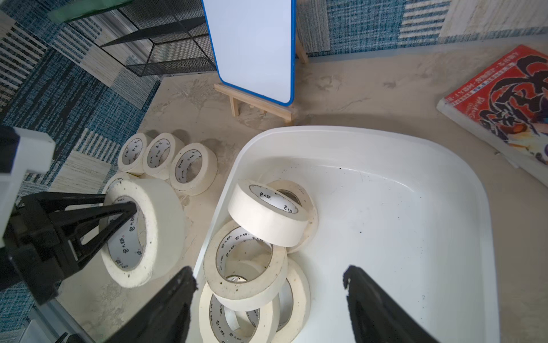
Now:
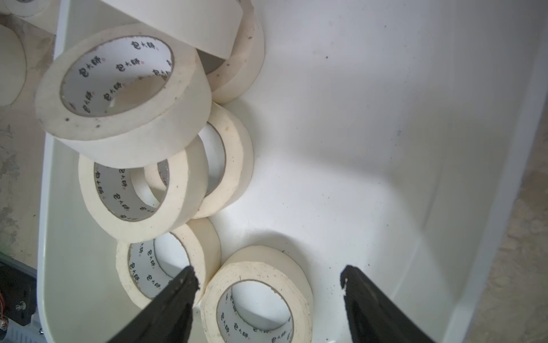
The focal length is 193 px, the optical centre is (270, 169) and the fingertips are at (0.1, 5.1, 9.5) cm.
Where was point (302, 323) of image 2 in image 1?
out of view
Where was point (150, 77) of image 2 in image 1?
[249, 240]
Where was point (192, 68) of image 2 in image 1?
[283, 253]
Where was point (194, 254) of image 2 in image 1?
out of view
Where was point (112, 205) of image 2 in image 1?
[216, 330]
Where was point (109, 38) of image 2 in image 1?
[236, 226]
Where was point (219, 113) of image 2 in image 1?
[290, 268]
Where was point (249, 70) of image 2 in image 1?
[309, 238]
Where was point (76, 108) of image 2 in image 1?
[220, 271]
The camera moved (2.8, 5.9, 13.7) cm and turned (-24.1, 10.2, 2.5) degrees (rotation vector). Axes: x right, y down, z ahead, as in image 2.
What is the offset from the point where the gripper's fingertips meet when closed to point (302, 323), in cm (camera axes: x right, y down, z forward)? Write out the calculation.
Same point in image 1: out of view, so can't triangulate
Depth by eye: about 18.7 cm
Right of the camera: about 3.0 cm
Down from the camera: about 13.9 cm
From the fingertips = (right, down, depth) - fingertips = (3.0, 13.9, 18.7) - (0.1, 5.1, 9.5) = (2.9, 8.8, 9.2) cm
Between the fingers? no
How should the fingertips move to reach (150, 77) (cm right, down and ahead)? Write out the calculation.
Same point in image 1: (249, 240)
Lens distortion: small, but non-square pixels can throw off triangulation
Depth by eye: about 19.1 cm
Right of the camera: about -11.9 cm
Down from the camera: about -8.5 cm
From the fingertips = (right, down, depth) - fingertips = (-11.9, -8.5, 19.1) - (0.1, 5.1, 9.5) = (-12.0, -13.6, 9.6) cm
Between the fingers? no
